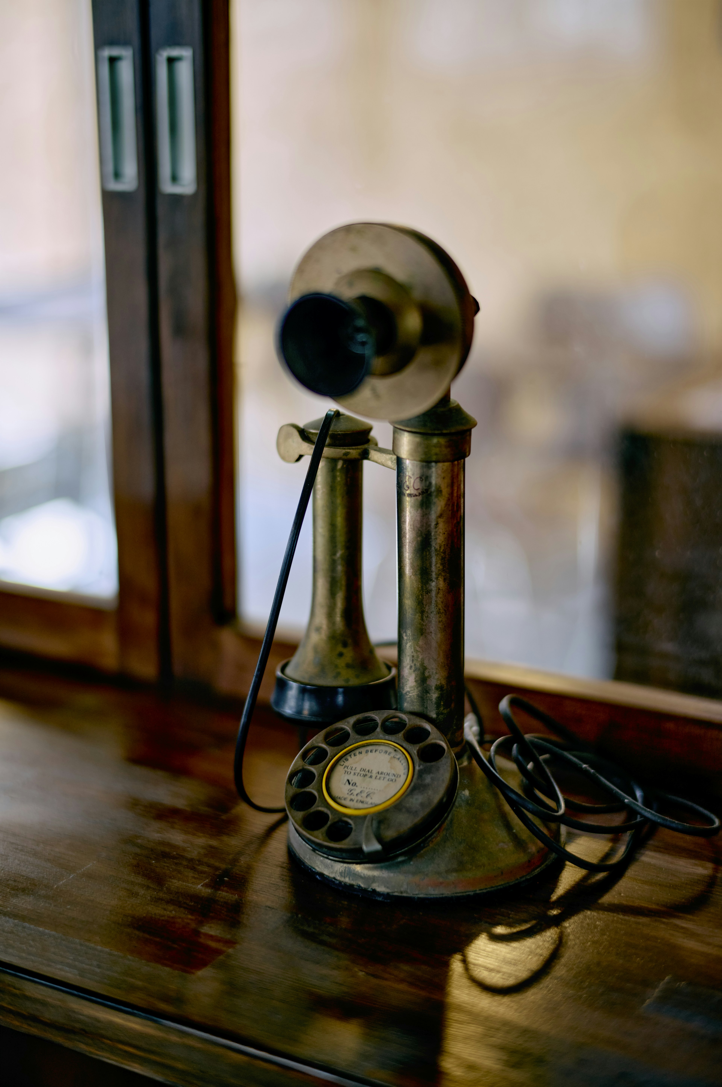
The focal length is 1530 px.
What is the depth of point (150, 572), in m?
0.918
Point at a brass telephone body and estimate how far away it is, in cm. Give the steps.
Location: (414, 739)
Edges: (371, 223), (403, 891)
Size in the image = √((403 − 371)² + (891 − 223)²) = 669 px
Physical size ≈ 29.5 cm
Distance = focal length × physical size ÷ size in the image = 1530 × 29.5 ÷ 669 = 67.5 cm
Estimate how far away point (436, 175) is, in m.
0.818
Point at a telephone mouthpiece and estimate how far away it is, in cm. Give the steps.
Location: (326, 344)
Edges: (298, 298), (353, 389)
Size in the image = √((353 − 298)² + (389 − 298)²) = 106 px
Physical size ≈ 4.4 cm
Distance = focal length × physical size ÷ size in the image = 1530 × 4.4 ÷ 106 = 63.5 cm
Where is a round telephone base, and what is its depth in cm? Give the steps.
Location: (449, 851)
Edges: (316, 875), (551, 827)
Size in the image = √((551 − 316)² + (875 − 827)²) = 240 px
Physical size ≈ 10.5 cm
Distance = focal length × physical size ÷ size in the image = 1530 × 10.5 ÷ 240 = 66.9 cm
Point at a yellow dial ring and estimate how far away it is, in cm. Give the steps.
Location: (375, 807)
Edges: (326, 801), (410, 756)
Size in the image = √((410 − 326)² + (801 − 756)²) = 95 px
Physical size ≈ 4.2 cm
Distance = focal length × physical size ÷ size in the image = 1530 × 4.2 ÷ 95 = 67.6 cm
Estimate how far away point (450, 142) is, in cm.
81.0
